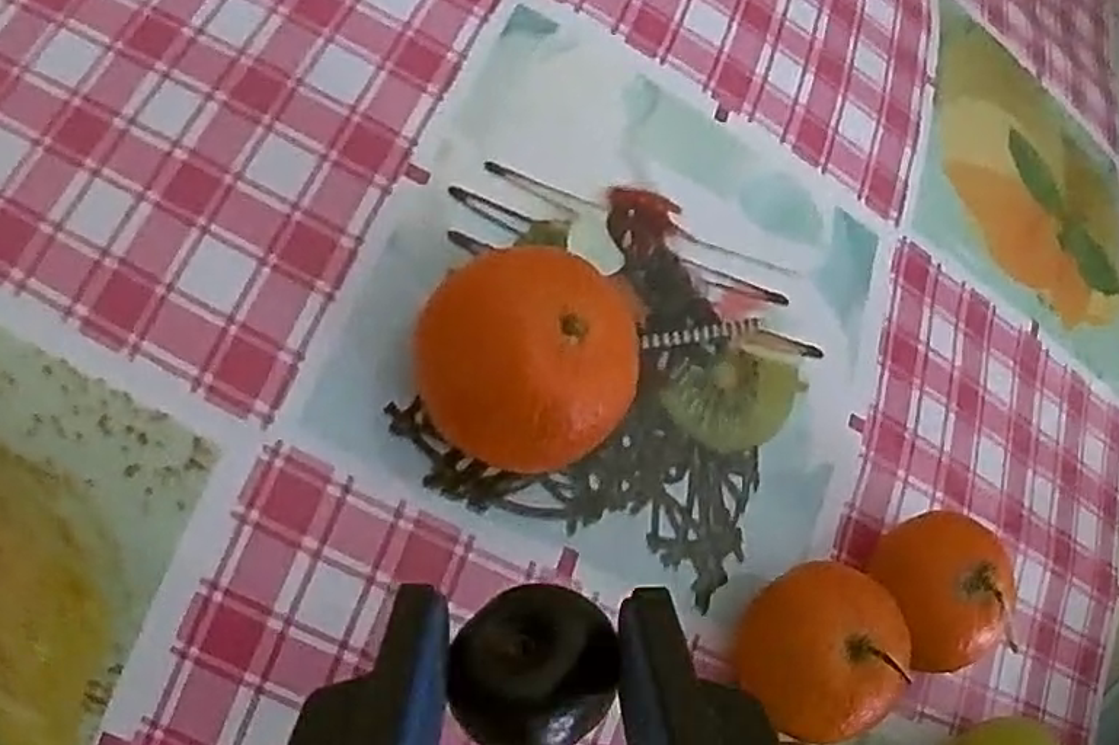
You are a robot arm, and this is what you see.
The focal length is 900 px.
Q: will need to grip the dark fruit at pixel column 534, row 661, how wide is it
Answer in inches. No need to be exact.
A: ~1 in.
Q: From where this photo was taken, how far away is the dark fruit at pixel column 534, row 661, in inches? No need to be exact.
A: ~5 in.
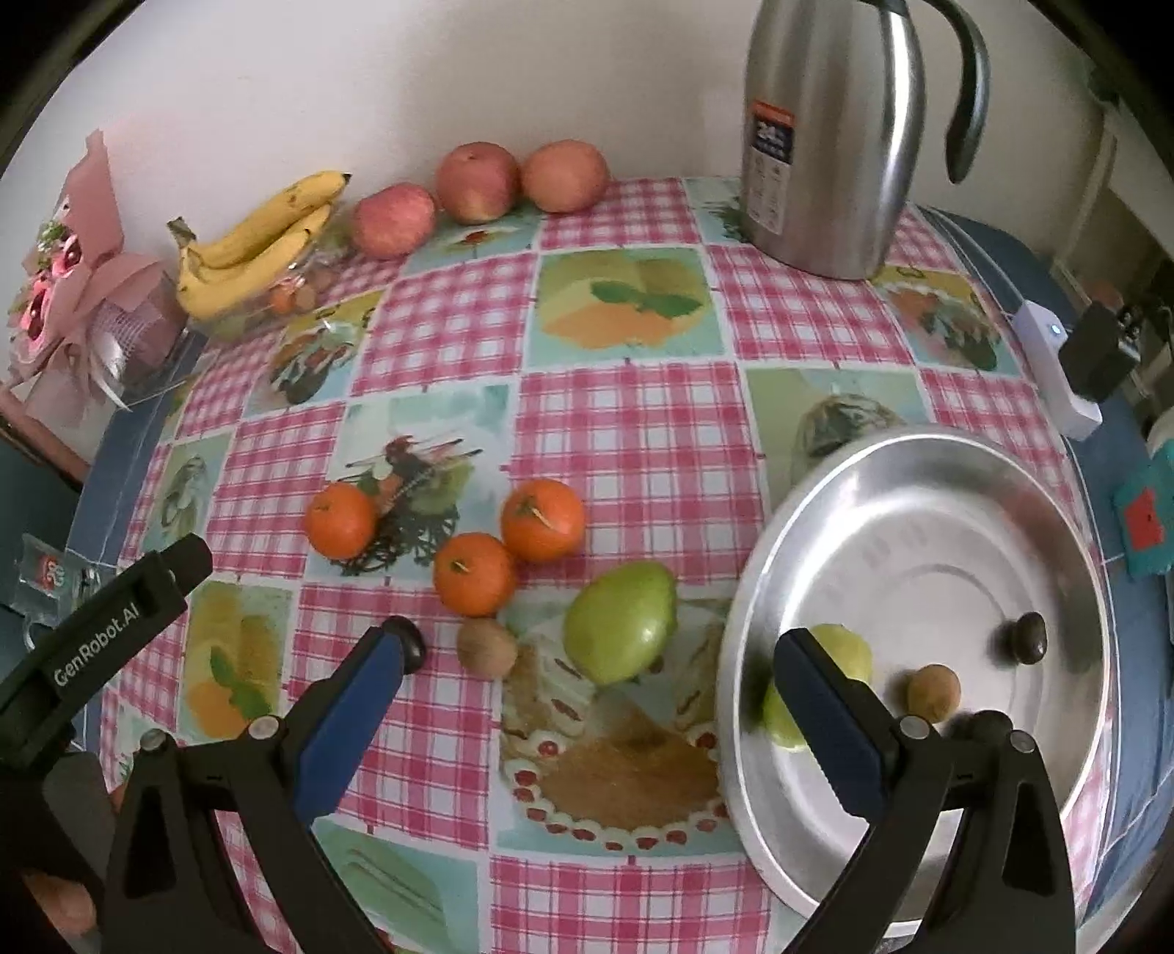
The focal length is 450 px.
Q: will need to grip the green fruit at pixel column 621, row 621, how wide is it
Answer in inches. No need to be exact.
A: ~2 in.
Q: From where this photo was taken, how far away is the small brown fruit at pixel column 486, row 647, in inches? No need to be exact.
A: ~7 in.
